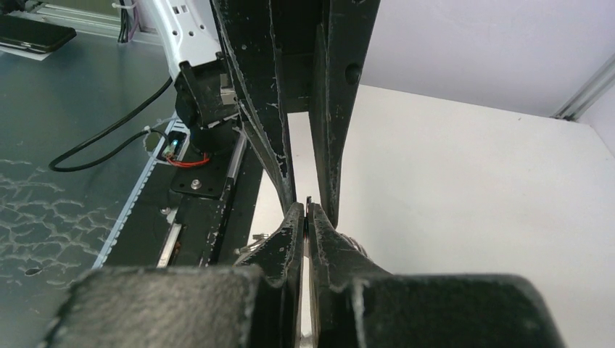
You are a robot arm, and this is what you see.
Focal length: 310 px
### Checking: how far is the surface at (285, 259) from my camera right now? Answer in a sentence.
The distance between the lens and the surface at (285, 259) is 0.082 m.

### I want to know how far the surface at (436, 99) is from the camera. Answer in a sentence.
From the look of it, the surface at (436, 99) is 0.676 m from the camera.

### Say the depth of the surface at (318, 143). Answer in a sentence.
Seen from the camera, the surface at (318, 143) lies at a depth of 0.164 m.

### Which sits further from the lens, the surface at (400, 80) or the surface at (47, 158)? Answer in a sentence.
Of the surface at (47, 158) and the surface at (400, 80), the one with the larger depth is the surface at (400, 80).

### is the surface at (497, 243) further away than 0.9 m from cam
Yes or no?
No

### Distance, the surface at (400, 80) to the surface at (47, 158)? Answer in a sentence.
The Euclidean distance from the surface at (400, 80) to the surface at (47, 158) measures 0.684 m.

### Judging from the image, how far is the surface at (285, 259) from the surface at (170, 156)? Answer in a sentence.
The estimated distance from the surface at (170, 156) to the surface at (285, 259) is 0.435 m.

